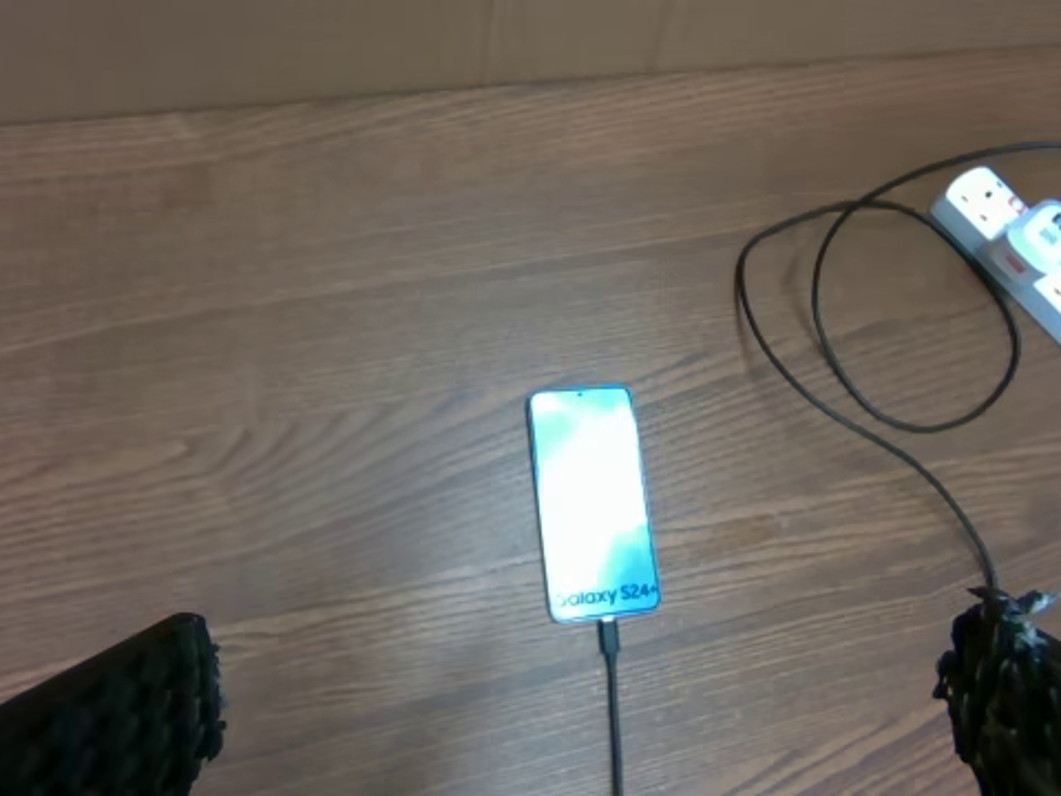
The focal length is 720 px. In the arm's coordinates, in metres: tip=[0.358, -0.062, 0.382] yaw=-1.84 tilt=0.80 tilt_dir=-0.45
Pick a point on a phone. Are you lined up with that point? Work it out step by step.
Phone: at (593, 507)
Spot straight below the gripper: (446, 640)
Gap right in the picture: about 0.094 m
Gap up in the picture: about 0.088 m
Picture right, in the arm's axes = (cos(yaw), sin(yaw)) = (cos(-1.84), sin(-1.84)) = (-0.266, -0.964)
Picture up, in the arm's axes = (-sin(yaw), cos(yaw)) = (0.964, -0.266)
Move = gap right * picture right + gap up * picture up = 0.094 * (-0.266, -0.964) + 0.088 * (0.964, -0.266) = (0.060, -0.114) m
Goal = tip + move = (0.358, -0.062) + (0.060, -0.114) = (0.418, -0.176) m
Length of the move = sqrt(0.060^2 + (-0.114)^2) = 0.129 m
Lined up (within 0.02 m)? 0.129 >= 0.02, so no
